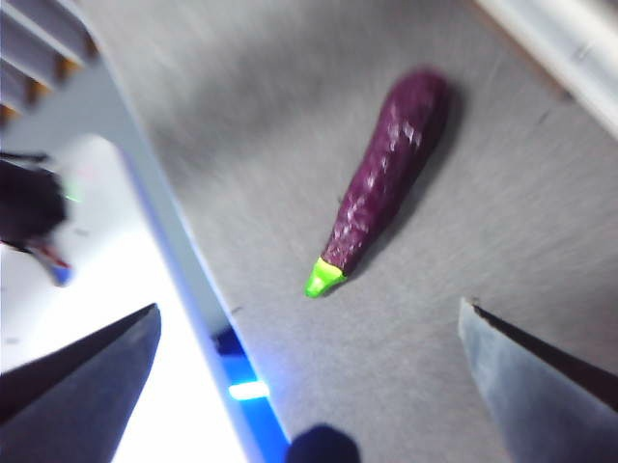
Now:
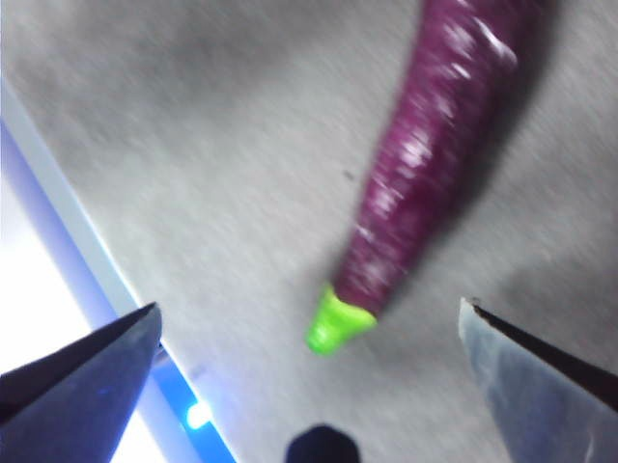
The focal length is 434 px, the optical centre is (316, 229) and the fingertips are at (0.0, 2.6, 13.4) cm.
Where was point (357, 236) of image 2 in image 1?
[338, 226]
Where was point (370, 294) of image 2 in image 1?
[342, 259]
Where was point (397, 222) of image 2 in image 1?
[359, 219]
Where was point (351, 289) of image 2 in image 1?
[332, 255]
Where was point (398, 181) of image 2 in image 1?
[361, 198]
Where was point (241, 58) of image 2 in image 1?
[276, 113]
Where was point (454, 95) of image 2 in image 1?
[389, 157]
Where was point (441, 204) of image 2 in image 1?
[384, 213]
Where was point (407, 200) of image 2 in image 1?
[365, 207]
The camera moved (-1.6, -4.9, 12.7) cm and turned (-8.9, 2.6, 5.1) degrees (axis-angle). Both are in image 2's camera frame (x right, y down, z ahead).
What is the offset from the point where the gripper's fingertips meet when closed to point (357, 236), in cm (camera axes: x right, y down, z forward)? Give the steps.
In image 1: (338, 226)
Lens distortion: small
Without the rotation = (338, 226) rotated by (8.9, -2.6, -5.1) degrees = (315, 157)
Disparity in y = 157 − 236 = -79 px
Pixels from centre = 157 − 229 = -72 px
Depth = (focal length × move down − pixels from centre × move ahead) ÷ disparity = (434 × (-4.9) − (-72) × 12.7) ÷ (-79) = (-2126.6 − (-914.4)) ÷ (-79) = -1212.2 ÷ (-79) = 15.3 cm
Right of the camera = (x − centre x) × depth ÷ focal length = (357 − 316) × 15.3 ÷ 434 = 1.4 cm
Down from the camera = (y − centre y) × depth ÷ focal length = (236 − 229) × 15.3 ÷ 434 = 0.2 cm
Offset = (right, down, depth) − fingertips = (1.4, 0.2, 15.3) − (0.0, 2.6, 13.4) = (1.4, -2.4, 1.9) cm
Is that point where the fingertips would close? no
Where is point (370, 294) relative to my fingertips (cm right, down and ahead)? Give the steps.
In image 1: (342, 259)
Lens distortion: small
Without the rotation = (342, 259) rotated by (8.9, -2.6, -5.1) degrees = (322, 190)
Disparity in y = 190 − 294 = -104 px
Pixels from centre = 190 − 229 = -39 px
Depth = (focal length × move down − pixels from centre × move ahead) ÷ disparity = (434 × (-4.9) − (-39) × 12.7) ÷ (-104) = (-2126.6 − (-495.3)) ÷ (-104) = -1631.3 ÷ (-104) = 15.7 cm
Right of the camera = (x − centre x) × depth ÷ focal length = (370 − 316) × 15.7 ÷ 434 = 2.0 cm
Down from the camera = (y − centre y) × depth ÷ focal length = (294 − 229) × 15.7 ÷ 434 = 2.4 cm
Offset = (right, down, depth) − fingertips = (2.0, 2.4, 15.7) − (0.0, 2.6, 13.4) = (2.0, -0.2, 2.3) cm
Is that point where the fingertips would close? no
